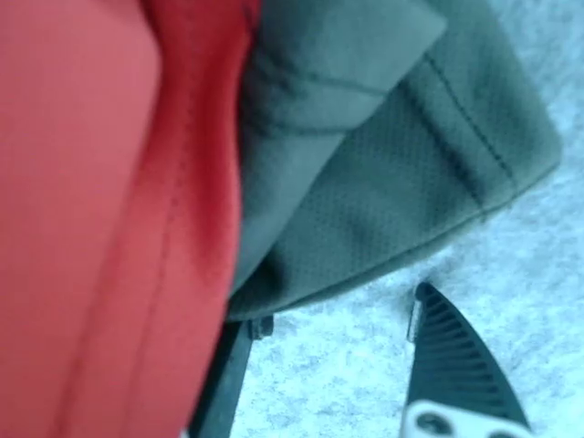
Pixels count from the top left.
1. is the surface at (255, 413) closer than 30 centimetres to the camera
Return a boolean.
true
